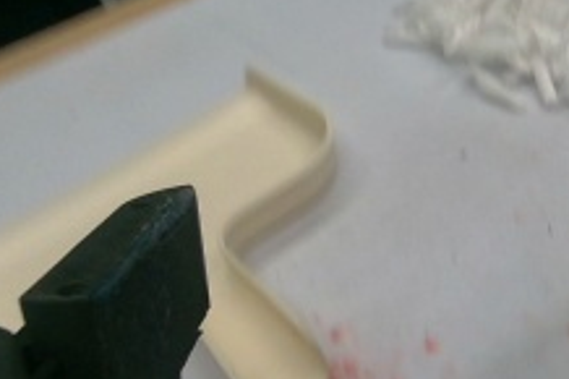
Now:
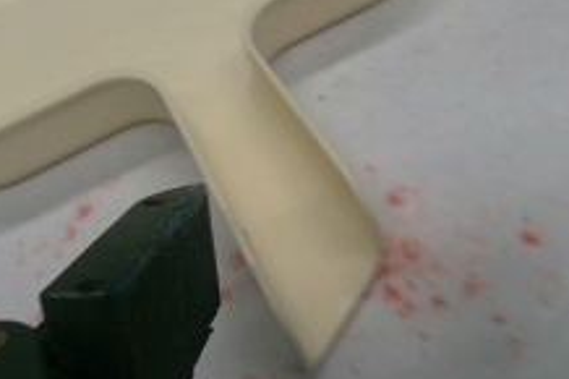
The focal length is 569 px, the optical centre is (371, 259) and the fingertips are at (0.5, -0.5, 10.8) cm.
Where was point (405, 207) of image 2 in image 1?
[343, 340]
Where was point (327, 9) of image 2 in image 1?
[276, 216]
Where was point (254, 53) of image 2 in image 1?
[229, 255]
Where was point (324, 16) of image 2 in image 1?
[275, 222]
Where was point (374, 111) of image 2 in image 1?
[315, 278]
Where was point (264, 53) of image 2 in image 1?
[235, 252]
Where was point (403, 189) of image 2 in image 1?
[340, 328]
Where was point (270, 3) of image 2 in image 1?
[237, 219]
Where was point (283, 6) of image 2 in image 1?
[246, 219]
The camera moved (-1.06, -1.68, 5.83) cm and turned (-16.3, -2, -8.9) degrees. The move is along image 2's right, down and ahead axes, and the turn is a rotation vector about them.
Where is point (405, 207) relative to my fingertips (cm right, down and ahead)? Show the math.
In image 1: (343, 340)
Lens distortion: small
With the camera's turn undone = (343, 340) rotated by (16.3, 2, 8.9) degrees = (363, 174)
Shift in x = 363 - 405 = -42 px
Pixels from centre = 363 - 371 = -8 px
Depth = (focal length * move right - pixels from centre * move ahead) / shift = (569 * (-1.06) - (-8) * 5.83) / (-42) = (-603.14 - (-46.64)) / (-42) = -556.5 / (-42) = 13.2 cm
Right of the camera = (x - centre x) * depth / focal length = (405 - 371) * 13.2 / 569 = 0.8 cm
Down from the camera = (y - centre y) * depth / focal length = (207 - 259) * 13.2 / 569 = -1.2 cm
Offset = (right, down, depth) - fingertips = (0.8, -1.2, 13.2) - (0.5, -0.5, 10.8) = (0.3, -0.7, 2.4) cm
Between the fingers? no
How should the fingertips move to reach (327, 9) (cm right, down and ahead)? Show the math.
In image 1: (276, 216)
Lens distortion: small, but the parallax is too slight for a reliable depth
Depth by eye: about 15.7 cm
Right of the camera = (x - centre x) * depth / focal length = (327 - 371) * 15.7 / 569 = -1.2 cm
Down from the camera = (y - centre y) * depth / focal length = (9 - 259) * 15.7 / 569 = -6.9 cm
Offset = (right, down, depth) - fingertips = (-1.2, -6.9, 15.7) - (0.5, -0.5, 10.8) = (-1.7, -6.4, 4.9) cm
Between the fingers? no
